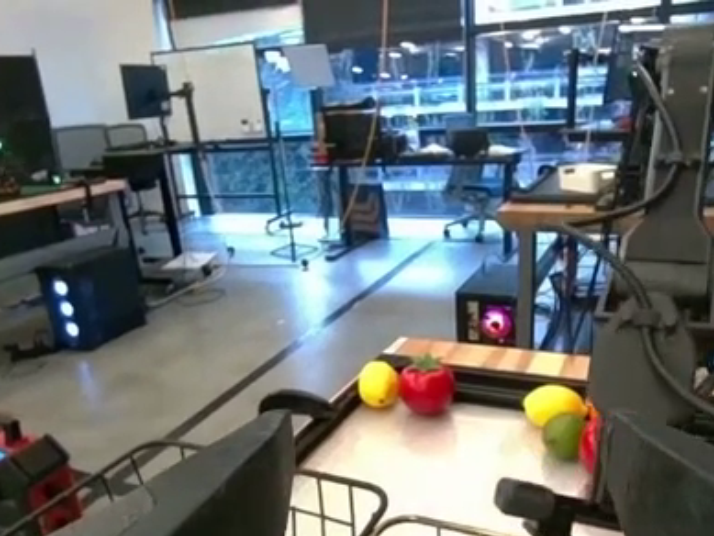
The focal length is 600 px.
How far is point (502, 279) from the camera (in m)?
2.561
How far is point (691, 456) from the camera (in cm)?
8.3
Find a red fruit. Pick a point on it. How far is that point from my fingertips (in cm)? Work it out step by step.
Where the fingertips would meet: at (448, 440), depth ≈ 11.0 cm
Red fruit: at (426, 379), depth ≈ 72.4 cm
Forward = object depth − fingertip depth = 72.4 − 11.0 = 61.4 cm
Right of the fingertips ≈ 3.0 cm
Down from the fingertips ≈ 3.3 cm
Distance = √(forward² + right² + down²) = √(61.4² + 3.0² + 3.3²) = 61.6 cm
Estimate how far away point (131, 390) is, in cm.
285.9
